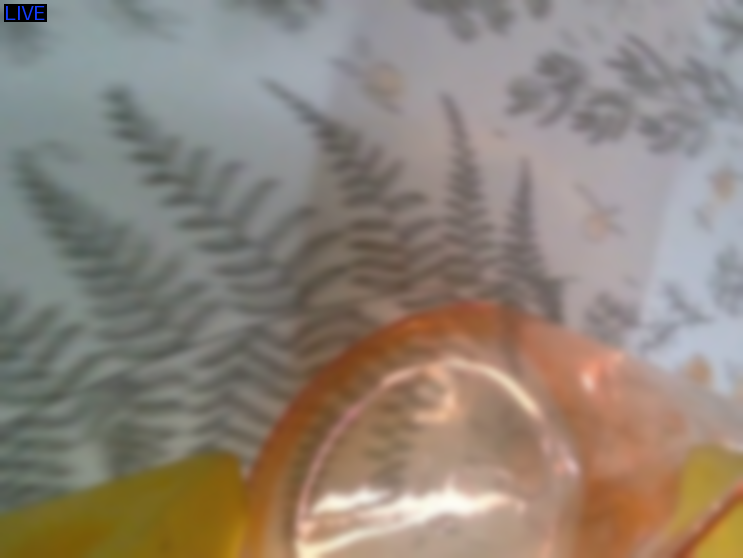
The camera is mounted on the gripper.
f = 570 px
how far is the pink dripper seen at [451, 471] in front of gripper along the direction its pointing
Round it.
Moving straight along its axis, the tool tip reaches the level of the pink dripper seen at [451, 471] after 3 centimetres.
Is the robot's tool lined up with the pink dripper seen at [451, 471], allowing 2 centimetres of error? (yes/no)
no
